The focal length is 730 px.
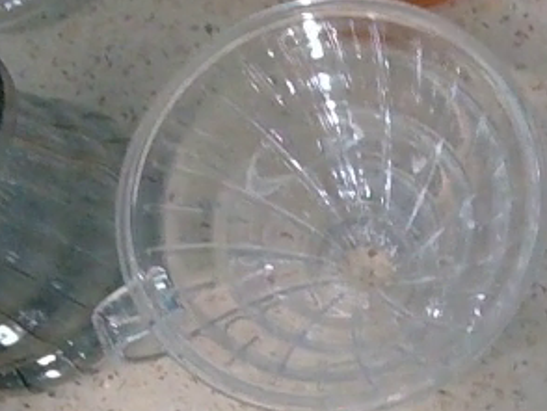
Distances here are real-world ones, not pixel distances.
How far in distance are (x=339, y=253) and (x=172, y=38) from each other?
4.60 inches

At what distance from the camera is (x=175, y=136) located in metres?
0.200

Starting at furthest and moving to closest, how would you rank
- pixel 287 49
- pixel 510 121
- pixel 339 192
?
1. pixel 339 192
2. pixel 287 49
3. pixel 510 121

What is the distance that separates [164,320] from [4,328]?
6.3 centimetres

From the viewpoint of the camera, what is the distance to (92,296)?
0.231 m

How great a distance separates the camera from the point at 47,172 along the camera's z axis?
22.8 centimetres

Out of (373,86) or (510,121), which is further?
(373,86)

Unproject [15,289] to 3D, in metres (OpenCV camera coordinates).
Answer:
(-0.074, 0.024, 0.213)

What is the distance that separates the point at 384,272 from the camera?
0.249 meters

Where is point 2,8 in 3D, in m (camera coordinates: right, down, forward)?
(-0.117, -0.085, 0.329)

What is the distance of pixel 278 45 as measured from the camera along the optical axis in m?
0.198

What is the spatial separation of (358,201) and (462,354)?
9.0 cm

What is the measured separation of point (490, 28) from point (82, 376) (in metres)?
0.196

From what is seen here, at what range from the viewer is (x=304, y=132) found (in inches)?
8.57

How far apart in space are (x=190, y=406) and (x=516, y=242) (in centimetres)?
13.4

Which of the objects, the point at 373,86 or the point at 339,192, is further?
the point at 339,192

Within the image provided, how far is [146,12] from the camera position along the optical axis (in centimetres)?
30.9

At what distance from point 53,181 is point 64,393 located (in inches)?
3.35

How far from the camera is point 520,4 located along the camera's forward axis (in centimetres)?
26.8

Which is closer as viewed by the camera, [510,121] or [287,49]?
[510,121]

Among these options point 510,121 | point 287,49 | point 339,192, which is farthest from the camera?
point 339,192

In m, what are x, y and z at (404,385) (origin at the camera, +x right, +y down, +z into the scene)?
(0.030, 0.041, 0.161)

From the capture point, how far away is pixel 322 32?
195 mm
